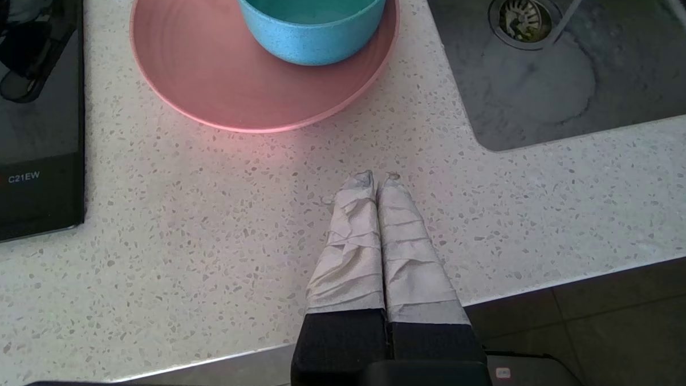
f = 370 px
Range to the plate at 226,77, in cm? Around 29.1cm.
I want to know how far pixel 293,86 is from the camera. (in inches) Approximately 11.5in.
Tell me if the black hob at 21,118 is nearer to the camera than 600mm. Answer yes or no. yes
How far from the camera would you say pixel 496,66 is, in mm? Somewhere near 316mm.
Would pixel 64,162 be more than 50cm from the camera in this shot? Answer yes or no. no
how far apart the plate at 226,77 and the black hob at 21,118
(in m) ~0.162m
